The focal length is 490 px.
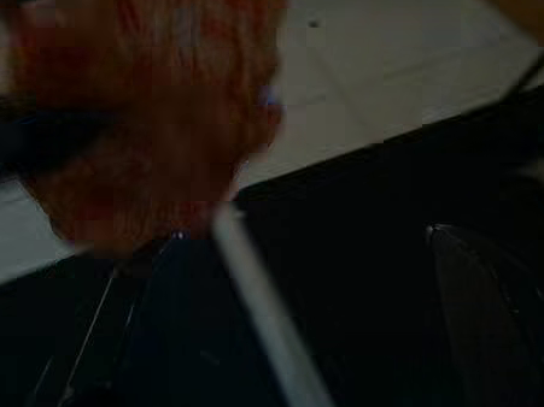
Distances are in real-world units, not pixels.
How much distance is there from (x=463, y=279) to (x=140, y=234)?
165mm

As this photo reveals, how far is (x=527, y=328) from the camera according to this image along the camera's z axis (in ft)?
0.24

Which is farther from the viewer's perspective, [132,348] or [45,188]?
[45,188]

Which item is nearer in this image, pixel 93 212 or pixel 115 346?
pixel 115 346

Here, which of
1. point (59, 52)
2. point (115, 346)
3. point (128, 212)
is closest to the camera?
point (115, 346)

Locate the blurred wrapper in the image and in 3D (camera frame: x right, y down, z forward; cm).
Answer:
[153,86], at (-4.4, -4.4, 18.1)

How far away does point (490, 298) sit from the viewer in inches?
3.26

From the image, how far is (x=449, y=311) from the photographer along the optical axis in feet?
0.33

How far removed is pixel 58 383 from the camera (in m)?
0.07

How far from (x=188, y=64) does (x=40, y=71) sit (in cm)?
5.2

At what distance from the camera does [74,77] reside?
16.4cm

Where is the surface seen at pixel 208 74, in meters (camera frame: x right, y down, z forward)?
(-0.025, -0.051, 0.188)

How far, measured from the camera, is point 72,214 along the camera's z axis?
0.20 metres

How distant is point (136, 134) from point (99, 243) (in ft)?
0.18

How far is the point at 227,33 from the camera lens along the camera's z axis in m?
0.19

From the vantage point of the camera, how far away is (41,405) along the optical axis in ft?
0.21

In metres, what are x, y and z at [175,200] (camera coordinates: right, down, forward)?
(-0.044, -0.002, 0.224)
